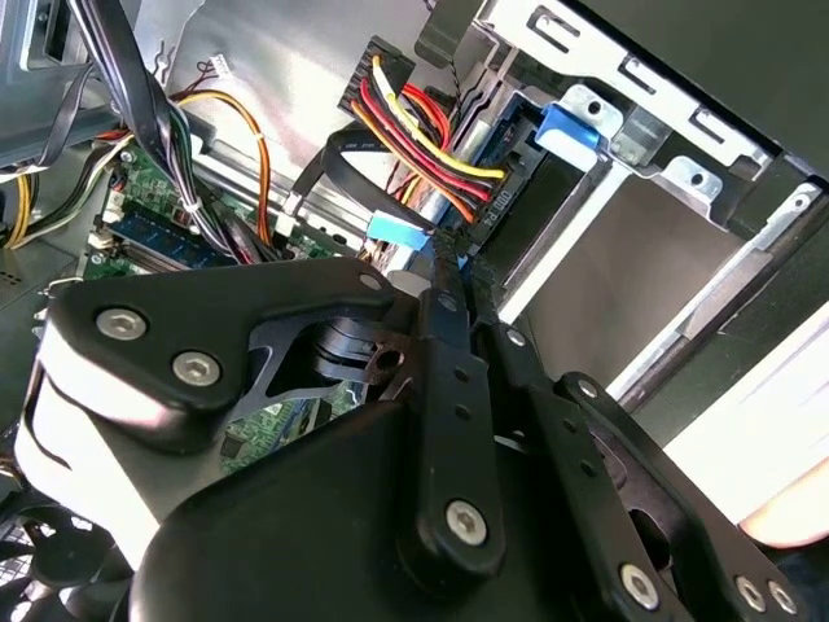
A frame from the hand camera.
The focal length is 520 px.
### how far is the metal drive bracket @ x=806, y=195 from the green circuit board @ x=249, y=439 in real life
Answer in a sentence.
That's roughly 36.1 centimetres.

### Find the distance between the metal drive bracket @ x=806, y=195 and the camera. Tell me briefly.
Roughly 13.1 centimetres.

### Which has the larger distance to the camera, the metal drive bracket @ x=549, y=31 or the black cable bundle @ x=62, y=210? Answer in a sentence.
My answer is the black cable bundle.

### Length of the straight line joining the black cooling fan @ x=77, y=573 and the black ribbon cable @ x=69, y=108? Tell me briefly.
Just about 26.3 centimetres.

